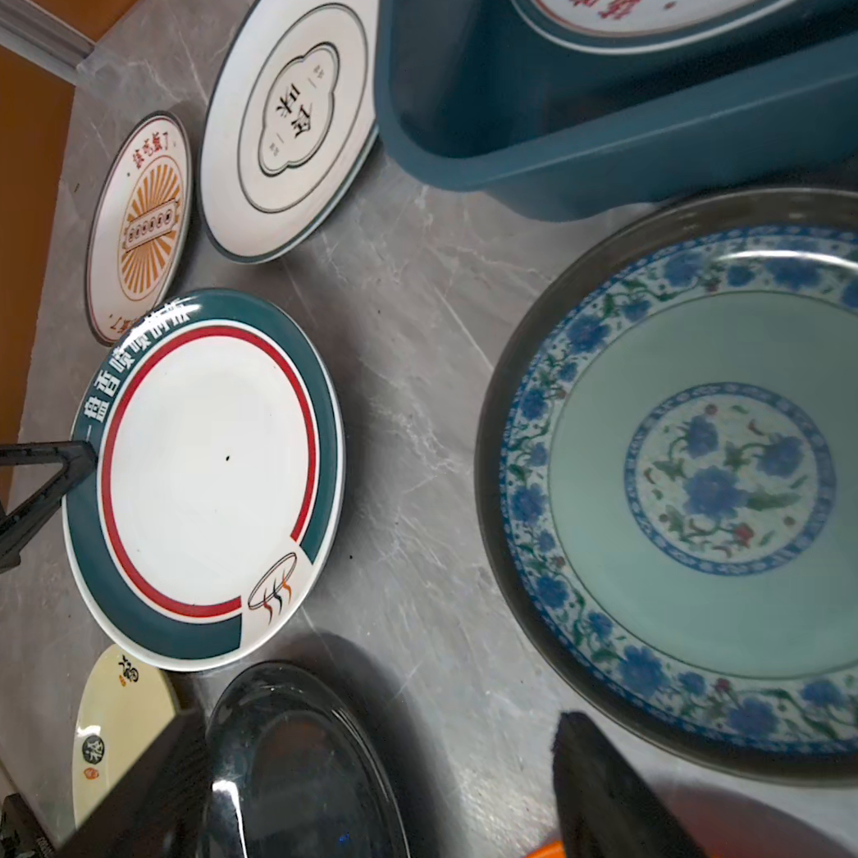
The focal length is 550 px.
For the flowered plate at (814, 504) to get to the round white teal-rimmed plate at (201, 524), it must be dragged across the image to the left.
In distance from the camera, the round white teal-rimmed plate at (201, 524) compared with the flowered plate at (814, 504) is farther.
